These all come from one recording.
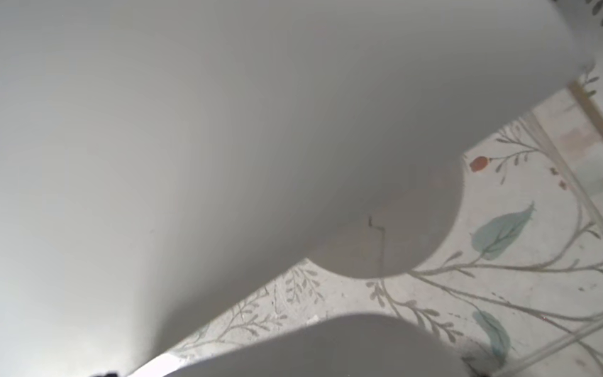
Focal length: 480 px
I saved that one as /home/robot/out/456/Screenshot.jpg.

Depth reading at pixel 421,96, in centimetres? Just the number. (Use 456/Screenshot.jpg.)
8.7
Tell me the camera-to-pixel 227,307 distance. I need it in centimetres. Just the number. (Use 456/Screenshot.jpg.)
10.2
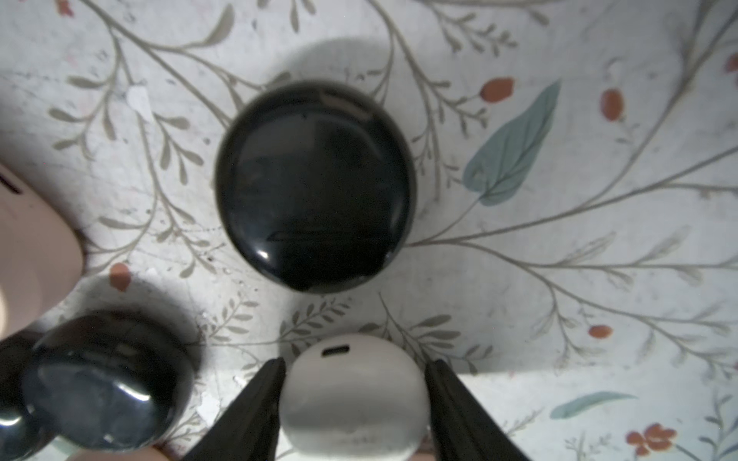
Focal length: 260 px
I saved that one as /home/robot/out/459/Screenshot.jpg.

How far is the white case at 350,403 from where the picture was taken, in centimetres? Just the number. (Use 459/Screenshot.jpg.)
7.7
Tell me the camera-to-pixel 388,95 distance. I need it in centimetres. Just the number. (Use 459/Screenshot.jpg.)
7.0
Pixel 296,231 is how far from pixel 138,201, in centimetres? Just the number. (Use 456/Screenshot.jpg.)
3.5
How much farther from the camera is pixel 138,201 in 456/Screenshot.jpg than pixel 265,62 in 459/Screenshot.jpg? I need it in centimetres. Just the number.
3.5
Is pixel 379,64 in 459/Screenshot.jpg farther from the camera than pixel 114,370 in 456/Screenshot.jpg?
No
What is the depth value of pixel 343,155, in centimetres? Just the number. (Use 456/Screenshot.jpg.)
9.2
